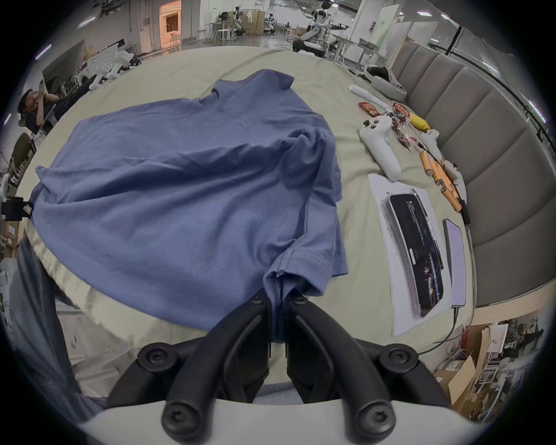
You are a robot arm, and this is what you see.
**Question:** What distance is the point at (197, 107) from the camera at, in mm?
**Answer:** 208 mm

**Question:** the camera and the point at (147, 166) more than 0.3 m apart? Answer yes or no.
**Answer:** no

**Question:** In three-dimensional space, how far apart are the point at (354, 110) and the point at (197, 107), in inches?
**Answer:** 12.6 in

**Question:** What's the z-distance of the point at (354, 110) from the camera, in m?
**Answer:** 0.287 m

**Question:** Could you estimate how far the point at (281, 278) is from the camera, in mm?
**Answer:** 106 mm

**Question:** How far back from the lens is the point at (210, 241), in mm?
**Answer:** 133 mm

